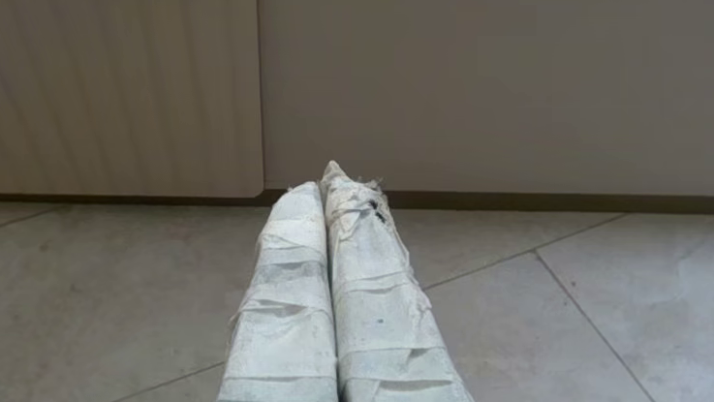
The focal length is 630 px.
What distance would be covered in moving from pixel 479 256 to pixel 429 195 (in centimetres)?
11.0

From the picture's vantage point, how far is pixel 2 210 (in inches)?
34.41

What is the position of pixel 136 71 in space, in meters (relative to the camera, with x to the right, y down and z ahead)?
(-0.250, -0.147, 0.687)

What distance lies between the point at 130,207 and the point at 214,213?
0.420 ft

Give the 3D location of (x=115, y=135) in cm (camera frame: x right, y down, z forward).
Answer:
(-30.5, -8.3, 76.2)

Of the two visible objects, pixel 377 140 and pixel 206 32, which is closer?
pixel 206 32

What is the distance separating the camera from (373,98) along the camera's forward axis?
0.767 metres

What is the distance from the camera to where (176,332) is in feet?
2.527

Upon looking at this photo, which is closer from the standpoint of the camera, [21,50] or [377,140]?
[21,50]

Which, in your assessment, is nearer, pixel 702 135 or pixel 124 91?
pixel 124 91

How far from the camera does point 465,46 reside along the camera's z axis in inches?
28.34

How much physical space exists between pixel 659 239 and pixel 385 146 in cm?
41.7

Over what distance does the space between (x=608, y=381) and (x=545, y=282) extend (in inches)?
5.72

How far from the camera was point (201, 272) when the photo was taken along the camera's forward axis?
83.3cm

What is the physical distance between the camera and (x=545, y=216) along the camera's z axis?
94.3 centimetres

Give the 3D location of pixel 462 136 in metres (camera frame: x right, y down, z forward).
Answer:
(0.131, -0.081, 0.826)

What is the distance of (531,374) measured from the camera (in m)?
0.785

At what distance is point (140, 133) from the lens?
0.762 metres

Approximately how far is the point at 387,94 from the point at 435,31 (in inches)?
3.88

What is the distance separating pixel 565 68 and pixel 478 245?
266 mm

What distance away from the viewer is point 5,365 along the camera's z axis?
0.718 meters
